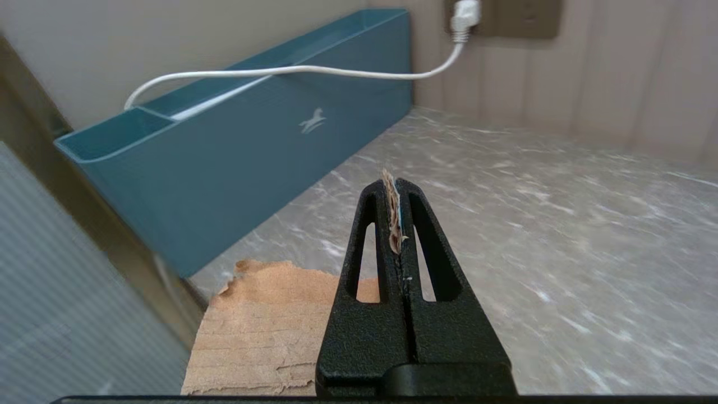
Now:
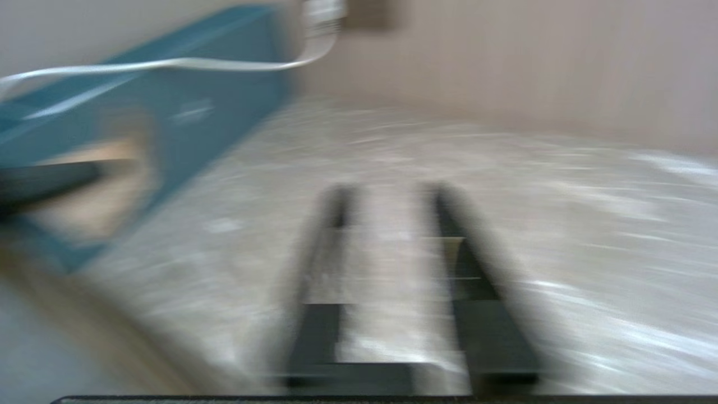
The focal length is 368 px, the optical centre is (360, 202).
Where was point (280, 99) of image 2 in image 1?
[396, 112]
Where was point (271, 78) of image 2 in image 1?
[390, 89]
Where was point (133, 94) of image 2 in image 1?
[256, 101]
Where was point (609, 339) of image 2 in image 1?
out of view
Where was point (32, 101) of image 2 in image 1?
[163, 103]
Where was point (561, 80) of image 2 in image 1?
out of view
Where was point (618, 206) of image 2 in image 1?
out of view
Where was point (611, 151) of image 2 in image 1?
out of view
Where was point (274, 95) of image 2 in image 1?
[390, 108]
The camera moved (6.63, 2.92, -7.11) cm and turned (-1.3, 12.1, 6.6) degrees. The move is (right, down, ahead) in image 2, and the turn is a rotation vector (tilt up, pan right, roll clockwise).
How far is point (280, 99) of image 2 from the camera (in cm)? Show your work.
In image 1: (396, 112)
Lens distortion: small
With the camera's turn undone = (396, 112) rotated by (1.3, -12.1, -6.6) degrees = (307, 104)
Parallax in x = 307 - 280 = 27 px
Pixels from centre = 307 - 360 = -53 px
Depth = (focal length × move right - pixels from centre × move ahead) / parallax = (368 × 6.63 - (-53) × (-7.11)) / 27 = (2439.84 - 376.83) / 27 = 2063.01 / 27 = 76.4 cm
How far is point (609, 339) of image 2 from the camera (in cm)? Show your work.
In image 1: out of view, so can't triangulate
Depth by eye ≈ 32.6 cm
